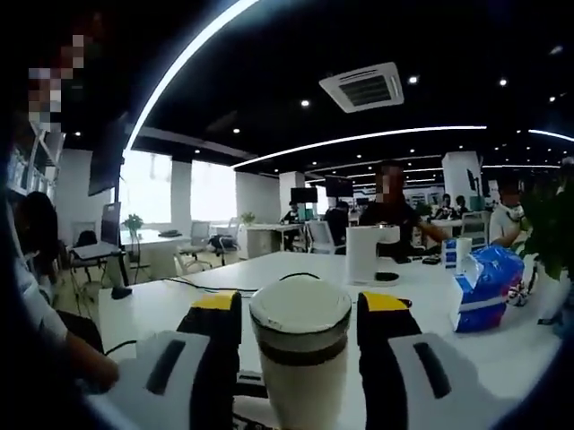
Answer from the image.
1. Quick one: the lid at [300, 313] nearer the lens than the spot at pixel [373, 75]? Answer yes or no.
yes
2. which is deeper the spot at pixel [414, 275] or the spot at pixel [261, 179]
the spot at pixel [261, 179]
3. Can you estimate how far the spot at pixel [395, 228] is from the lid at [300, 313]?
approximately 2 feet
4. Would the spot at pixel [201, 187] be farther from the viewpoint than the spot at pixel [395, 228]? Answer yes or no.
yes
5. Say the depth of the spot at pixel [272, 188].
approximately 21 feet
